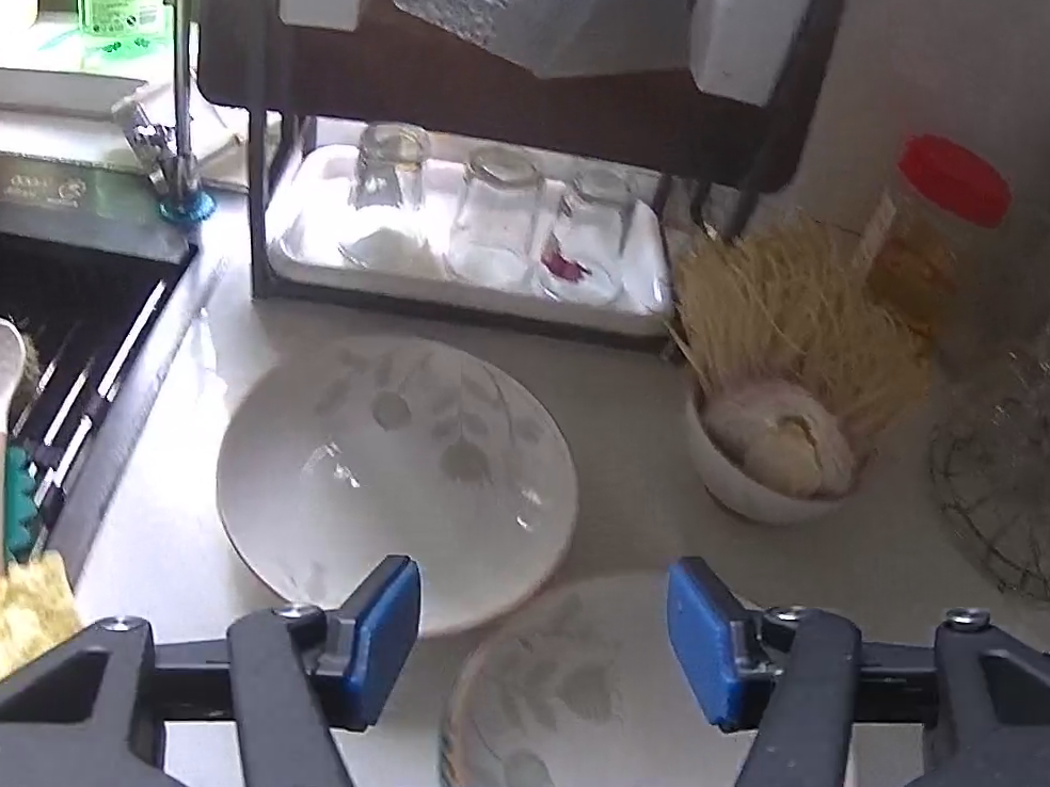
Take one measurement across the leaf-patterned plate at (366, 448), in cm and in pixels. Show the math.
Actual size ≈ 18.1 cm
Opposite edges: (225, 434), (572, 526)
Size in pixels = sqrt((572 - 225)^2 + (526 - 434)^2) = 359 px
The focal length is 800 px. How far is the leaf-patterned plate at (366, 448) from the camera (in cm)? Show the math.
Distance = focal length * actual size / size in pixels = 800 * 18.1 / 359 = 40.3 cm
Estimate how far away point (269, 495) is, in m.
0.39
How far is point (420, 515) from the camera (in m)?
0.41
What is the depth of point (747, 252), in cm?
43.5
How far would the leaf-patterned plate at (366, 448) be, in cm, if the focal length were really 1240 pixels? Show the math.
Distance = focal length * actual size / size in pixels = 1240 * 18.1 / 359 = 62.5 cm
